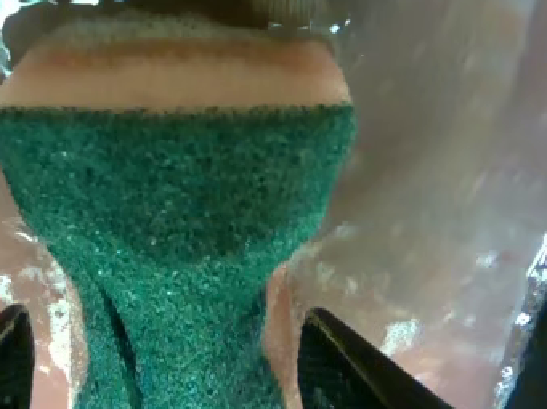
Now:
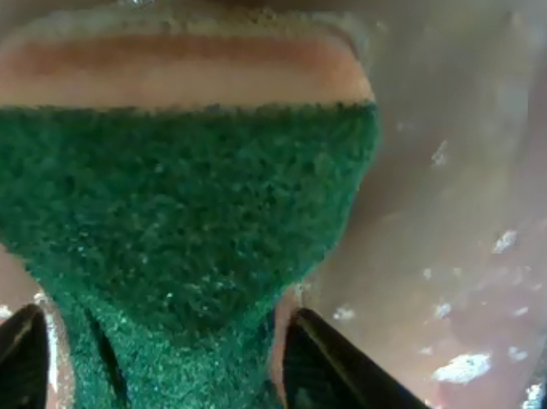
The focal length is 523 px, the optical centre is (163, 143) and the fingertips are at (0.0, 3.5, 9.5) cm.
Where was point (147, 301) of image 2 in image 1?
[155, 279]
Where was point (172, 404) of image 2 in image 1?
[176, 374]
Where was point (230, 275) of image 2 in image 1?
[227, 255]
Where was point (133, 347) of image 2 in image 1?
[142, 322]
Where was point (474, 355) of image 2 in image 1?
[451, 336]
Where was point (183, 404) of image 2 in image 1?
[186, 374]
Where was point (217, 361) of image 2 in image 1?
[216, 333]
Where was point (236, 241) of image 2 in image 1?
[233, 225]
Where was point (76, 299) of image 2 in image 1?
[91, 277]
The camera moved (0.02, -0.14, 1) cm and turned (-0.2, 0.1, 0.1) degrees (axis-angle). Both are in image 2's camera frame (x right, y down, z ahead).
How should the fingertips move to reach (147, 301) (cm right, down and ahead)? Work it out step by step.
Match in image 1: (155, 279)
Lens distortion: small
Without the rotation = (155, 279) rotated by (0.2, -0.1, -0.1) degrees = (154, 277)
Parallax in y = 277 - 301 = -24 px
Pixels from centre = 277 - 143 = 134 px
Depth = (focal length × move down - pixels from centre × move ahead) / parallax = (523 × (-0.14) - 134 × 1) / (-24) = (-73.22 - 134) / (-24) = -207.22 / (-24) = 8.6 cm
Right of the camera = (x - centre x) × depth / focal length = (147 - 163) × 8.6 / 523 = -0.3 cm
Down from the camera = (y - centre y) × depth / focal length = (301 - 143) × 8.6 / 523 = 2.6 cm
Offset = (right, down, depth) - fingertips = (-0.3, 2.6, 8.6) - (0.0, 3.5, 9.5) = (-0.3, -0.9, -0.9) cm
Is that point where the fingertips would close? maybe
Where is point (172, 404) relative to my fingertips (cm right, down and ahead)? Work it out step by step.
Match in image 1: (176, 374)
Lens distortion: small
Without the rotation = (176, 374) rotated by (0.2, -0.1, -0.1) degrees = (175, 372)
Parallax in y = 372 - 404 = -32 px
Pixels from centre = 372 - 143 = 229 px
Depth = (focal length × move down - pixels from centre × move ahead) / parallax = (523 × (-0.14) - 229 × 1) / (-32) = (-73.22 - 229) / (-32) = -302.22 / (-32) = 9.4 cm
Right of the camera = (x - centre x) × depth / focal length = (172 - 163) × 9.4 / 523 = 0.2 cm
Down from the camera = (y - centre y) × depth / focal length = (404 - 143) × 9.4 / 523 = 4.7 cm
Offset = (right, down, depth) - fingertips = (0.2, 4.7, 9.4) - (0.0, 3.5, 9.5) = (0.2, 1.2, -0.1) cm
Is that point where the fingertips would close? maybe
